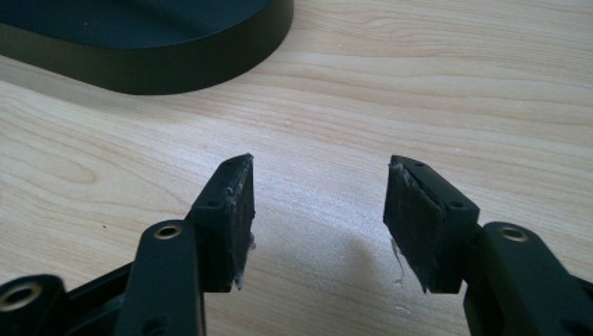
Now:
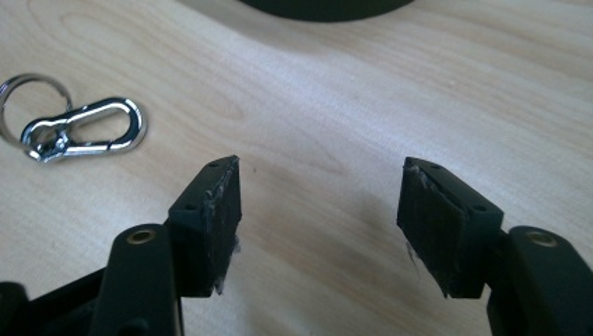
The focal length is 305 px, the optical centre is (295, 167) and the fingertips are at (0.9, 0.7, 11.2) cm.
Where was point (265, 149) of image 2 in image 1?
[116, 205]
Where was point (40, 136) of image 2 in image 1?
out of view
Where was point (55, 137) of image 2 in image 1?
out of view
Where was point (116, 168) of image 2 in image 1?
out of view
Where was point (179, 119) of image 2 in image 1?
[29, 192]
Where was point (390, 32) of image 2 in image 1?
[233, 93]
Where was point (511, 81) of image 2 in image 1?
[336, 115]
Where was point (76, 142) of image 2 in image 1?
out of view
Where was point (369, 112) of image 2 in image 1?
[216, 157]
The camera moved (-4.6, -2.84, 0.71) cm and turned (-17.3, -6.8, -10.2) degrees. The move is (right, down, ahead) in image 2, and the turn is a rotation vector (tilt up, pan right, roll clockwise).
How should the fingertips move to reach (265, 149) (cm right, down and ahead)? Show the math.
In image 1: (116, 205)
Lens distortion: small
With the camera's turn undone = (116, 205) rotated by (17.3, 6.8, 10.2) degrees = (163, 85)
Parallax in x = 163 - 265 = -102 px
Pixels from centre = 163 - 295 = -132 px
Depth = (focal length * move right - pixels from centre * move ahead) / parallax = (305 * (-4.6) - (-132) * 0.71) / (-102) = (-1403 - (-93.72)) / (-102) = -1309.28 / (-102) = 12.8 cm
Right of the camera = (x - centre x) * depth / focal length = (265 - 295) * 12.8 / 305 = -1.3 cm
Down from the camera = (y - centre y) * depth / focal length = (149 - 167) * 12.8 / 305 = -0.8 cm
Offset = (right, down, depth) - fingertips = (-1.3, -0.8, 12.8) - (0.9, 0.7, 11.2) = (-2.2, -1.5, 1.6) cm
If I closed now, would that point be between the fingertips? no
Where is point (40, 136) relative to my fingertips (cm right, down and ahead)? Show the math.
In image 1: out of view, so can't triangulate
Depth by eye: about 12.4 cm
Right of the camera = (x - centre x) * depth / focal length = (40 - 295) * 12.4 / 305 = -10.4 cm
Down from the camera = (y - centre y) * depth / focal length = (136 - 167) * 12.4 / 305 = -1.3 cm
Offset = (right, down, depth) - fingertips = (-10.4, -1.3, 12.4) - (0.9, 0.7, 11.2) = (-11.3, -2.0, 1.2) cm
If I closed now, would that point be between the fingertips? no
